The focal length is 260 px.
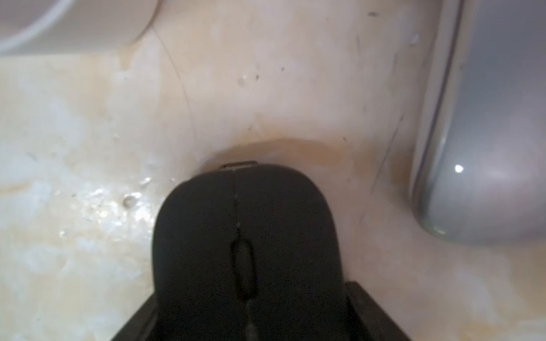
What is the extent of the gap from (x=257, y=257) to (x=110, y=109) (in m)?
0.065

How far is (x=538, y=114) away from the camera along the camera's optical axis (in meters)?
0.070

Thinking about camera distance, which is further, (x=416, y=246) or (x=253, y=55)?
(x=416, y=246)

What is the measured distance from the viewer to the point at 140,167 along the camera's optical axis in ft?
0.281

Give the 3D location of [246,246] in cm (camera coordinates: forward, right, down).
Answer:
(7.4, -0.8, 2.0)

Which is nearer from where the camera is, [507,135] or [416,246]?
[507,135]

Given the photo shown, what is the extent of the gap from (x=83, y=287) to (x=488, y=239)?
0.459 feet

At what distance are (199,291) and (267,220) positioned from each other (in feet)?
0.088

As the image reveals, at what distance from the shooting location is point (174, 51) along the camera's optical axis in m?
0.077

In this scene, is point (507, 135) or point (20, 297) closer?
point (507, 135)

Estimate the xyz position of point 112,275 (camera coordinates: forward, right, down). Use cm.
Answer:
(9.4, -6.1, 3.7)

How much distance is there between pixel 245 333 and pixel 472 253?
0.088 meters

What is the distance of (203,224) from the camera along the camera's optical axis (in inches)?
2.87

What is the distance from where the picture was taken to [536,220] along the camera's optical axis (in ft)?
0.271

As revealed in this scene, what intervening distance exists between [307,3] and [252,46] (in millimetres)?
20

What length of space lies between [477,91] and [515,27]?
0.049 ft

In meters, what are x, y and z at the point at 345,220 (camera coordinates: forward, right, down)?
(0.097, 0.026, 0.017)

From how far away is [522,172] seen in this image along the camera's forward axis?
0.075 metres

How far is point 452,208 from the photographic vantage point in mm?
82

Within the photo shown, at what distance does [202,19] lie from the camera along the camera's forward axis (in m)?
0.076

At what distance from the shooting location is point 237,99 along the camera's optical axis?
83 millimetres
